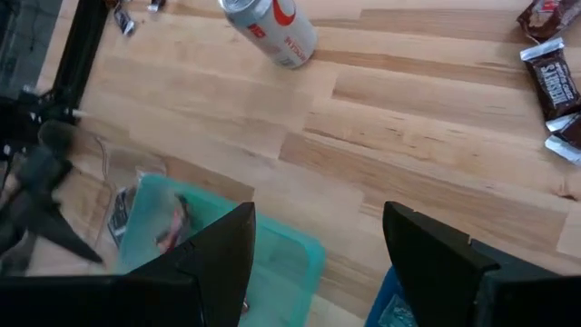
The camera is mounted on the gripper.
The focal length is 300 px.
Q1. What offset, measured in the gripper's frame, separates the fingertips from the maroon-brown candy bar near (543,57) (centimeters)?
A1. right 21.0 centimeters, up 5.2 centimeters, forward 18.2 centimeters

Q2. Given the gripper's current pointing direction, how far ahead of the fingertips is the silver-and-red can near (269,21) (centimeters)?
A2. approximately 22.1 centimeters

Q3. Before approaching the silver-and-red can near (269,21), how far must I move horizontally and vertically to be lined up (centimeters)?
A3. left 3.8 centimeters, up 8.5 centimeters

